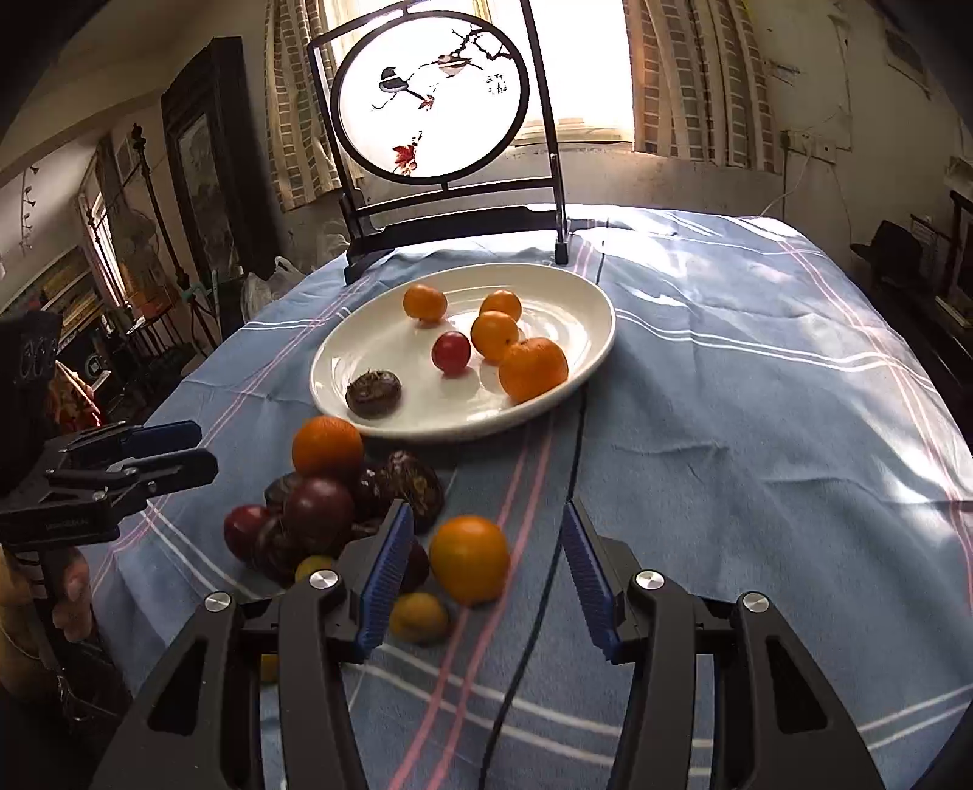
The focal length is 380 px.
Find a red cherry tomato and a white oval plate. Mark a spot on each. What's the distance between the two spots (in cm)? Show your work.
Red cherry tomato: pixel (452, 351), depth ≈ 28.6 cm
White oval plate: pixel (584, 304), depth ≈ 31.1 cm
Difference across the image ≈ 12.2 cm
Depth difference = 31.1 - 28.6 = 2.5 cm
Total distance = sqrt(difference across the image^2 + depth difference^2) = sqrt(12.2^2 + 2.5^2) = 12.5 cm
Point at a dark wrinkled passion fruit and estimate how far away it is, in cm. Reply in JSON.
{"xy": [373, 394], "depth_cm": 26.0}
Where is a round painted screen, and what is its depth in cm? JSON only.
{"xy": [432, 98], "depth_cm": 39.6}
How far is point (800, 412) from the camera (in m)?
0.203
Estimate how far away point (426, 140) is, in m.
0.445
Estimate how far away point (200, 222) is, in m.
1.252
